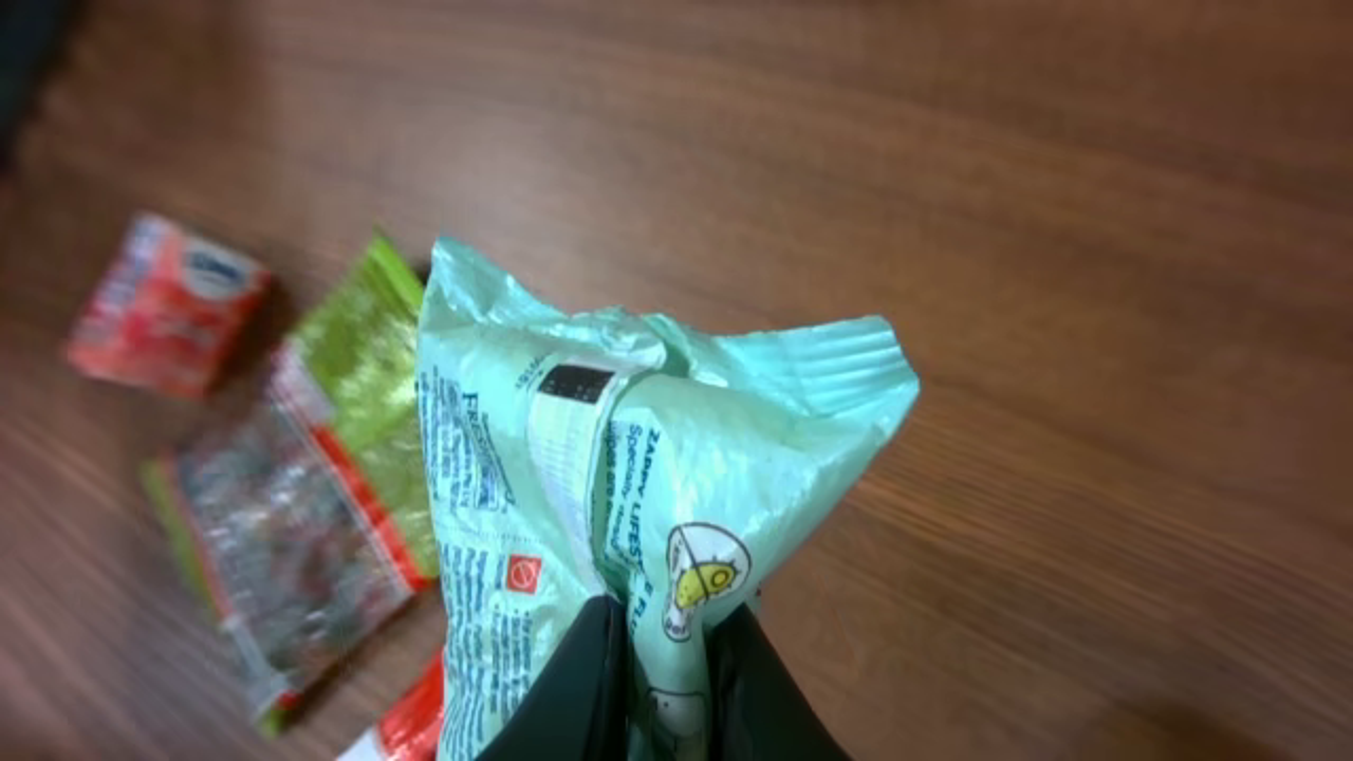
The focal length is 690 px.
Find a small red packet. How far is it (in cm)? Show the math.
Position in the image: (180, 288)
Opposite edges: (130, 383), (207, 242)
Apparent size = √((207 - 130)² + (383 - 242)²) = 161 px
True size ≈ 7.1 cm
Depth = focal length × true size / apparent size = 690 × 7.1 / 161 = 30.4 cm
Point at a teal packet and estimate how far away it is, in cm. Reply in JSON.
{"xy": [650, 447], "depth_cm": 8.6}
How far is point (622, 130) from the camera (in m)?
0.30
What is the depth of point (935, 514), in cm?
23.3
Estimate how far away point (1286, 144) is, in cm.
22.9
